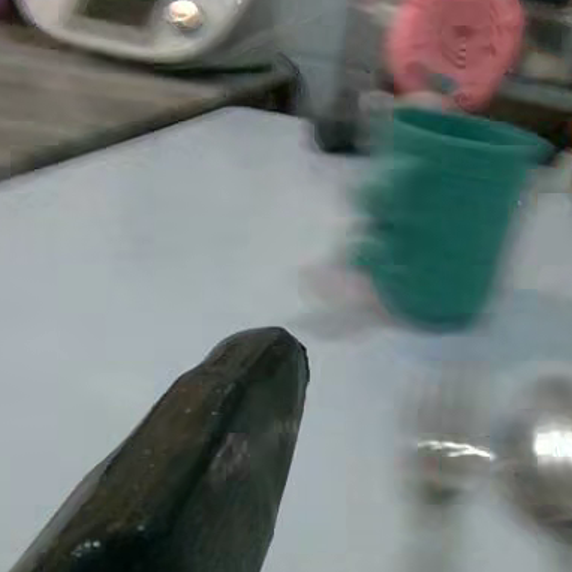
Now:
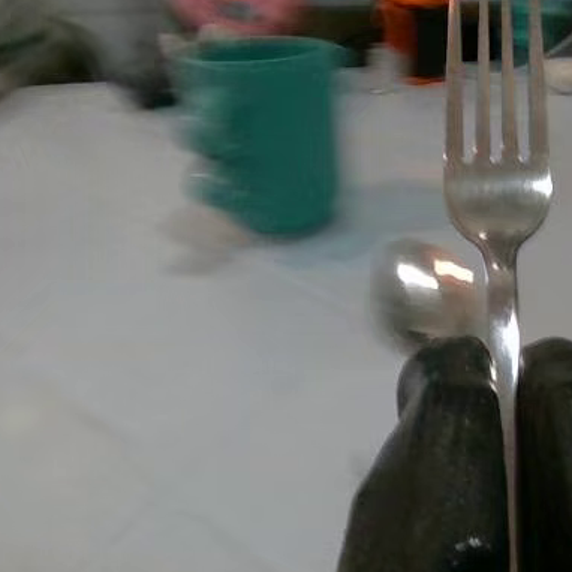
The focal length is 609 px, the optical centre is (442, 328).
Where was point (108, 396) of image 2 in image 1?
hidden
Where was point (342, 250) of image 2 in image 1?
[480, 358]
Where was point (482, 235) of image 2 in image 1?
moved
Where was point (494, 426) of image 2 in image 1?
on the gripper
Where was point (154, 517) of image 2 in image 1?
out of view
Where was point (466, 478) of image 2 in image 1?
on the gripper
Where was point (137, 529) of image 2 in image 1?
out of view
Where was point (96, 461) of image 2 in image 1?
hidden
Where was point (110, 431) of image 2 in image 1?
hidden
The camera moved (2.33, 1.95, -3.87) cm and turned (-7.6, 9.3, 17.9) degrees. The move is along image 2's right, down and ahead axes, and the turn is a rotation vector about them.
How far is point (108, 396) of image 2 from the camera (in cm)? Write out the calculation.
Match in image 1: hidden, so can't triangulate
Depth ≈ 23.6 cm
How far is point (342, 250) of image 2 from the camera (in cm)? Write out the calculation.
Match in image 1: (480, 358)
Lens distortion: small
Without the rotation = (480, 358) rotated by (7.6, -9.3, -17.9) degrees = (377, 280)
Shift in x = 377 − 342 = 35 px
Pixels from centre = 377 − 442 = -65 px
Depth = (focal length × move right − pixels from centre × move ahead) ÷ shift = (609 × 2.33 − (-65) × (-3.87)) ÷ 35 = (1418.97 − 251.55) ÷ 35 = 1167.42 ÷ 35 = 33.4 cm
